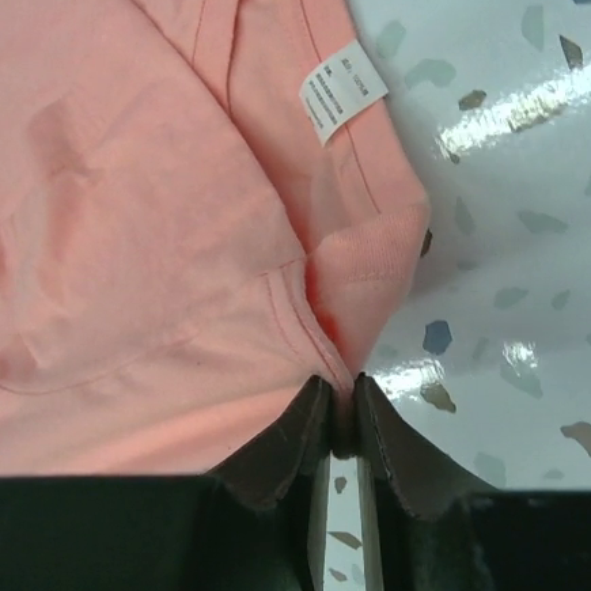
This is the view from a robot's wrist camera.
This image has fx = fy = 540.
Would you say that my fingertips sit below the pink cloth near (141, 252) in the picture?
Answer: yes
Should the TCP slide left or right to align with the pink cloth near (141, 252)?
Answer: left
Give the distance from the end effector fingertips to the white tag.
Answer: ~12.2cm
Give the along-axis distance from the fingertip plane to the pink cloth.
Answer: ~10.4cm
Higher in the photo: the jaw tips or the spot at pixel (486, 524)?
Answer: the jaw tips
